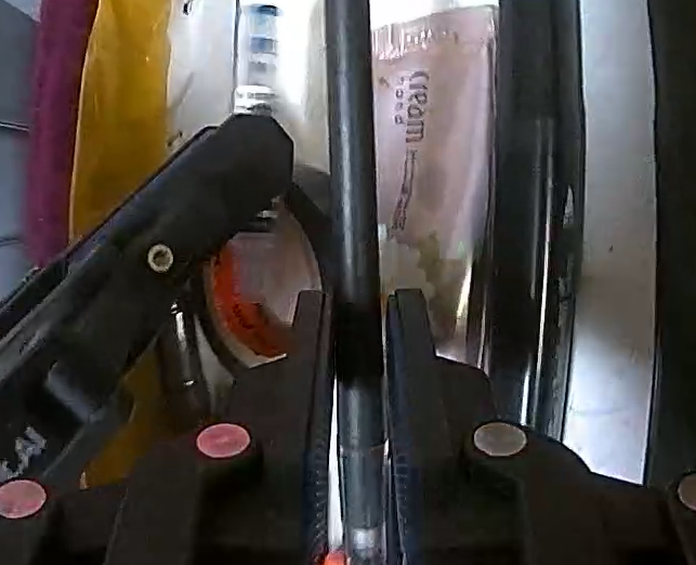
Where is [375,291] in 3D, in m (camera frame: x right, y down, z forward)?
(0.005, 0.002, 0.124)

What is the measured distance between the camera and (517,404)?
126 mm

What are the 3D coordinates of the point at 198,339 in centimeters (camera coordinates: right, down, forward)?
(-4.3, 1.7, 19.1)

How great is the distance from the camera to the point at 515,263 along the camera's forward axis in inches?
4.82

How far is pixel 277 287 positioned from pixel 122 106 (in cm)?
6.4

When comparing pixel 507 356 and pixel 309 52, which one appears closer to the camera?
pixel 507 356

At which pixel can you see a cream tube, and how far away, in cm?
(432, 121), 13.7 cm

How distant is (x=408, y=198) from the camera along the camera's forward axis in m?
0.141

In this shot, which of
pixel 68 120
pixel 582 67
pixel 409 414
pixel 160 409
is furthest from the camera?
pixel 68 120

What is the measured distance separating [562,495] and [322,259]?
9.6 centimetres

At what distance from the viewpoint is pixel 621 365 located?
11.7 centimetres

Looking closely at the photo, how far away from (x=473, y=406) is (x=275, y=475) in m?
0.030

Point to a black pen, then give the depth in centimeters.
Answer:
(351, 121), 11.7 centimeters

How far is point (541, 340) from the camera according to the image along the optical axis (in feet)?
0.400

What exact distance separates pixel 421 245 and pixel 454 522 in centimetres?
7.4

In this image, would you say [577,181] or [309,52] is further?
[309,52]

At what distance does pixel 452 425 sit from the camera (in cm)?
8.9

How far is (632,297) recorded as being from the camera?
0.374 ft

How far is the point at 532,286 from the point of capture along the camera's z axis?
121 millimetres
